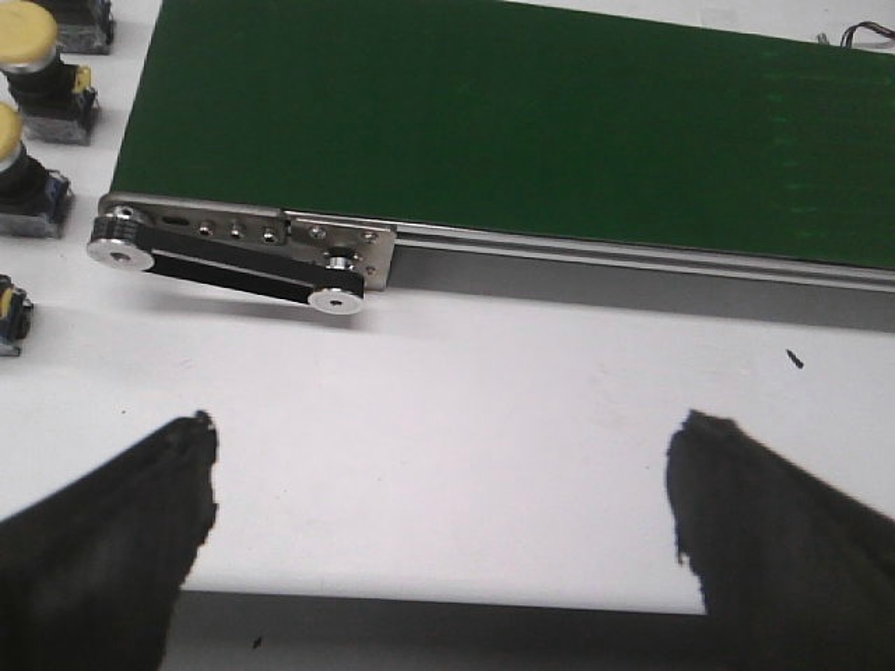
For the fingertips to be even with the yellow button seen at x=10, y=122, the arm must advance 8.9 in.
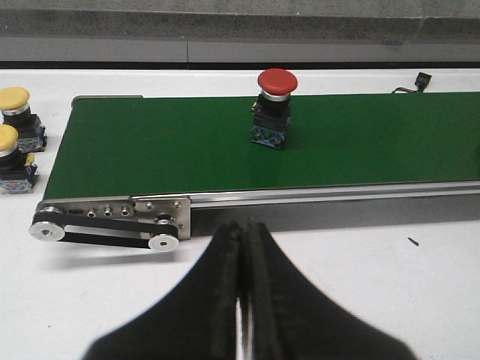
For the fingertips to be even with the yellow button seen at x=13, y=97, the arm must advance 12.6 in.
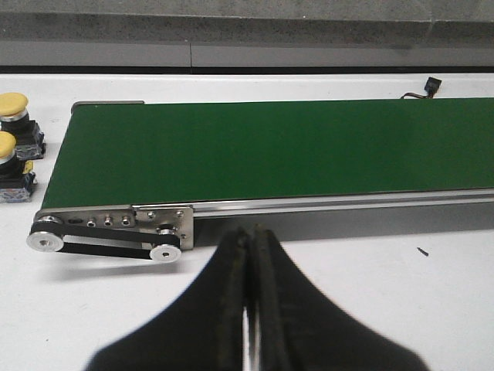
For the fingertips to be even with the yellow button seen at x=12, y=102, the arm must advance 12.7 in.
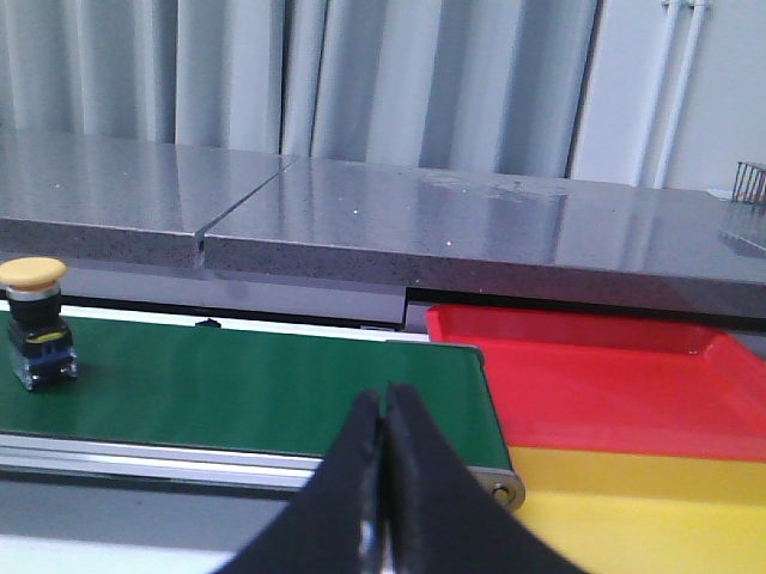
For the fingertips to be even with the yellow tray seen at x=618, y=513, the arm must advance 8.5 in.
